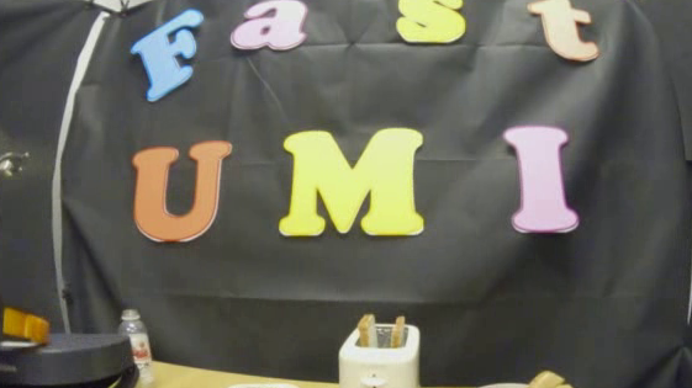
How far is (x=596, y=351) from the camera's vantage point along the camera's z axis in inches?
29.66

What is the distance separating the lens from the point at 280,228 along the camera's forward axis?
960mm

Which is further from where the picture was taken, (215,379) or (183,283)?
(183,283)

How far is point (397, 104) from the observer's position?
3.320ft

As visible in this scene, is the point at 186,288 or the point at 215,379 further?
the point at 186,288

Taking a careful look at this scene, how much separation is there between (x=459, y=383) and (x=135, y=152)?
1116 mm

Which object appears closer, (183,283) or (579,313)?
(579,313)

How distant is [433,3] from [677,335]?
1.29 meters

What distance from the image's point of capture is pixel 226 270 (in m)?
0.95

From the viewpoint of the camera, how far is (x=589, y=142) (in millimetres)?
873

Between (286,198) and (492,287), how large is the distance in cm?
55.0

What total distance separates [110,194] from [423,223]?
0.85 metres

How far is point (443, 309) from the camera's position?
2.782 feet

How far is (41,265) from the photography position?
83.1 centimetres

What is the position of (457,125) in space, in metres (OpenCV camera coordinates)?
(0.274, -0.208, 0.970)

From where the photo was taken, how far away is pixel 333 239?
0.94 m

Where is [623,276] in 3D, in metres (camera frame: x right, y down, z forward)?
(0.680, 0.194, 0.780)

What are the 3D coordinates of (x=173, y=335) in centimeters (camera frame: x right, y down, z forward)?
(-47.1, 40.1, 92.2)

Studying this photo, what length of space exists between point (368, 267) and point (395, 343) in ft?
1.00

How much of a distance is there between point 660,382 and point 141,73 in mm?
1814

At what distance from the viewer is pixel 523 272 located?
0.83 m
